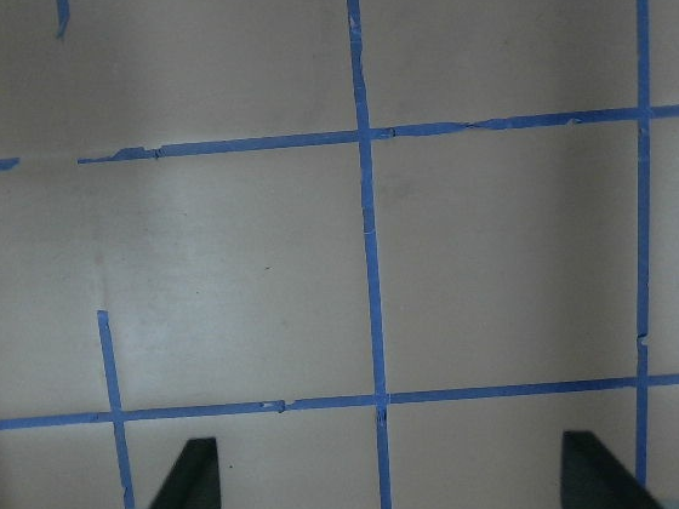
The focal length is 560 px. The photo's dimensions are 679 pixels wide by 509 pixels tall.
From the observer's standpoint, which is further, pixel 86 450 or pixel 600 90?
pixel 86 450

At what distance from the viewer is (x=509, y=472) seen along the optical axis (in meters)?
0.53

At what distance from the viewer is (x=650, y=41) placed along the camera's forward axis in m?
0.47

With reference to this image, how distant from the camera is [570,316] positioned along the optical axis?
0.51 m

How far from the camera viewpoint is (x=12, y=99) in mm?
486

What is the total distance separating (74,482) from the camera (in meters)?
0.54

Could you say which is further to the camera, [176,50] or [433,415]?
[433,415]

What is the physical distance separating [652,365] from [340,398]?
0.29 m

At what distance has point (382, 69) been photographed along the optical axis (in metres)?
0.47

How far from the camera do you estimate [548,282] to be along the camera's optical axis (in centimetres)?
50.1

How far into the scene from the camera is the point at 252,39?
0.47 meters

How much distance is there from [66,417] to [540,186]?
1.580 feet

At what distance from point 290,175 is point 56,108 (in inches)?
8.25

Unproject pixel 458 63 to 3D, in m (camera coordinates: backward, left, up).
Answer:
(-0.472, -0.101, 0.161)

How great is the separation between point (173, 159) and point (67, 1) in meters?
0.16

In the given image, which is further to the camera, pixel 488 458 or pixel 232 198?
pixel 488 458

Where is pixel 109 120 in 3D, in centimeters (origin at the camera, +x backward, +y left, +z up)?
(-48.7, 19.8, 11.6)

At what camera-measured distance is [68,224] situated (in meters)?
0.50

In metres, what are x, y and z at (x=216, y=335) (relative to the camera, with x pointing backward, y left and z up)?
(-0.516, 0.112, -0.073)

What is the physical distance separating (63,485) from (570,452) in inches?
21.46

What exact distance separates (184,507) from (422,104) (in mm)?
416

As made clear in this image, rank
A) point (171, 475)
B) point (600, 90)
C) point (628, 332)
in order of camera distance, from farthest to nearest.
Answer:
point (628, 332), point (600, 90), point (171, 475)

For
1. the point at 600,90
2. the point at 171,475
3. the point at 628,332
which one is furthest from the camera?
the point at 628,332
